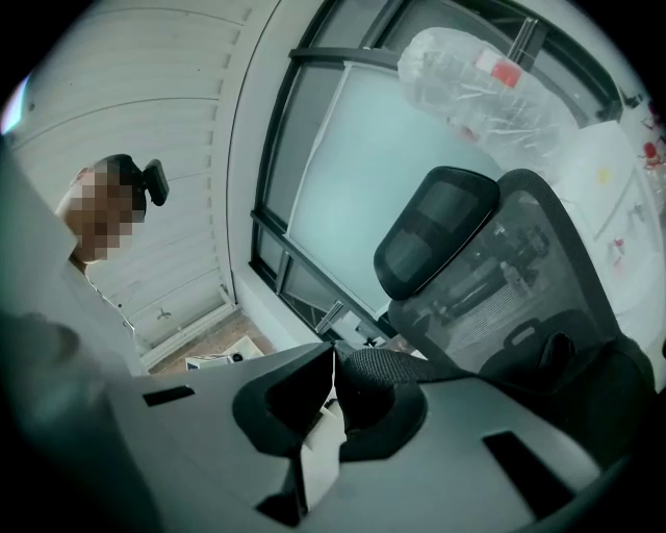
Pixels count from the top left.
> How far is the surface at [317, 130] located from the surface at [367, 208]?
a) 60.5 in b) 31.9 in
b
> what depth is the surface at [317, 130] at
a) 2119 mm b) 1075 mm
b
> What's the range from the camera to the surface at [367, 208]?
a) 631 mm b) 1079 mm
b
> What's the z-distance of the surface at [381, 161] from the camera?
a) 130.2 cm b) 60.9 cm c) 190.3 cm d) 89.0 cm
d
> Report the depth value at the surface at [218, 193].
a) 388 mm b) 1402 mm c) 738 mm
b
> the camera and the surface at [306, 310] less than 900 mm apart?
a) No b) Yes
a
